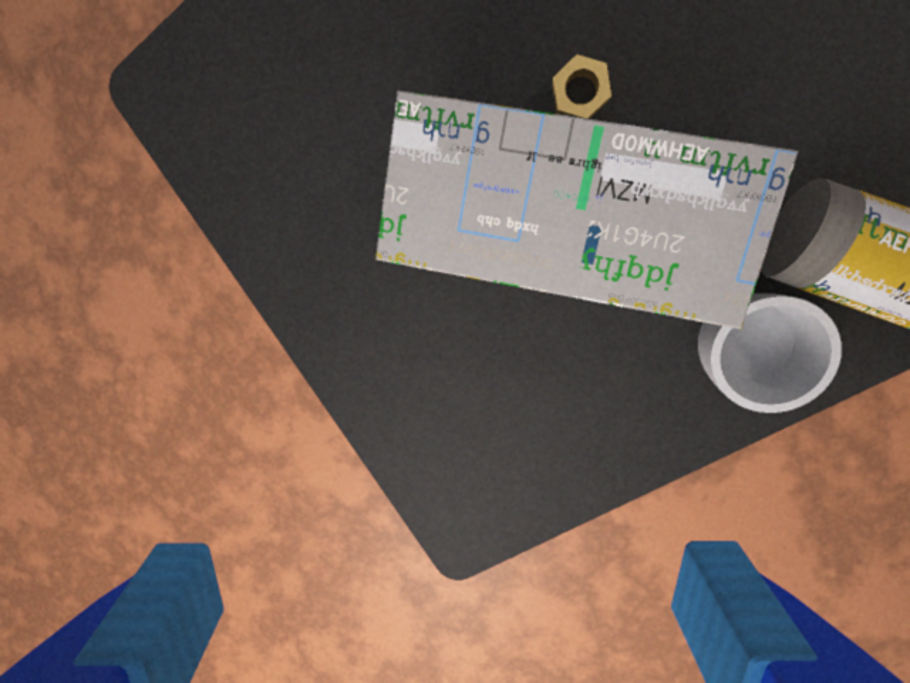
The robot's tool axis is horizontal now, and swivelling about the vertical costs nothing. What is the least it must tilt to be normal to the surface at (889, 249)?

86 deg

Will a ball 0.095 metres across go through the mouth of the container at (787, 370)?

no

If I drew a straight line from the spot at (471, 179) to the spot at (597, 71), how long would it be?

0.095 metres

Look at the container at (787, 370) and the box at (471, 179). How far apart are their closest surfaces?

0.007 metres

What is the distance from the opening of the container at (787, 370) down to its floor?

0.030 metres

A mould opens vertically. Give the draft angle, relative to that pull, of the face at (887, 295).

50 deg

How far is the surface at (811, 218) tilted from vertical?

0 deg

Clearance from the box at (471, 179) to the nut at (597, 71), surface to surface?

0.011 metres

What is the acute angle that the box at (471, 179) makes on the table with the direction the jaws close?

10 deg

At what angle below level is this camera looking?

75 deg

